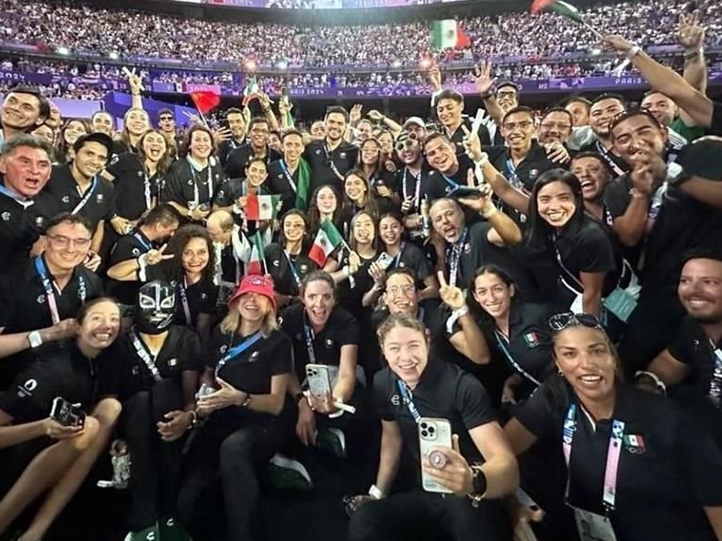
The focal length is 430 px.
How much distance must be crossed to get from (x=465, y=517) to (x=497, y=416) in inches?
11.4

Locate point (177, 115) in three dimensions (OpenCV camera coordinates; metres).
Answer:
(-0.97, -0.82, 2.22)

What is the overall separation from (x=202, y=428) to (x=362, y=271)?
907 mm

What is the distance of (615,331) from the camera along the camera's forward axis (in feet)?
4.42

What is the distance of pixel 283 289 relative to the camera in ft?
5.97

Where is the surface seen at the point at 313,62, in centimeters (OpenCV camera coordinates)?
(-19, -83, 172)

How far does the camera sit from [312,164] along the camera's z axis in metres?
2.35

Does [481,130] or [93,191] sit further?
[481,130]

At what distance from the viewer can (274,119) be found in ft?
6.58

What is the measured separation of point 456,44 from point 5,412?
1.98 metres

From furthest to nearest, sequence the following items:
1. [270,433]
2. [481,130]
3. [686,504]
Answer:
[481,130], [270,433], [686,504]

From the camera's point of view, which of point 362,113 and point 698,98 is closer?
point 698,98

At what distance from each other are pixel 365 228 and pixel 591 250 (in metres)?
0.90

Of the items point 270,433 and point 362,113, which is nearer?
point 270,433

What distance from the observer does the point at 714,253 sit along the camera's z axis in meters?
1.22

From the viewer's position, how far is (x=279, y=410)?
5.13ft

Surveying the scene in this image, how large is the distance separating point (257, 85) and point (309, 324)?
1.04 meters

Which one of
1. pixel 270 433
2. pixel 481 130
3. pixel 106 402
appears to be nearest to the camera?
pixel 106 402

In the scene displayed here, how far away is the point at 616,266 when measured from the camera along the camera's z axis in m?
1.42

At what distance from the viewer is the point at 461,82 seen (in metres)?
1.98

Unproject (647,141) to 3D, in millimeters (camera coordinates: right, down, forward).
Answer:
(884, -401, 1404)

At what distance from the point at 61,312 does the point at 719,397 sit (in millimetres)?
1828

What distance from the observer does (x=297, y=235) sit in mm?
1976
